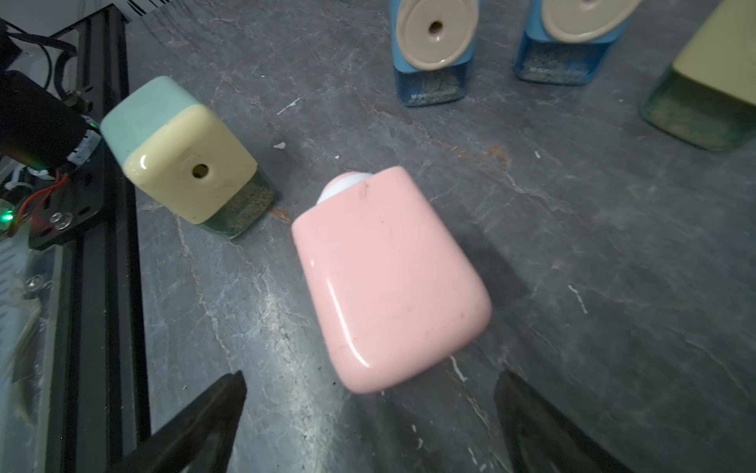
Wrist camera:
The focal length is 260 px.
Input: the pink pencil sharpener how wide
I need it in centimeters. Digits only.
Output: 5.0
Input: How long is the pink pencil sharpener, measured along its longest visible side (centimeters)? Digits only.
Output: 7.3
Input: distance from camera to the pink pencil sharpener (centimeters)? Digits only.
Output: 8.1
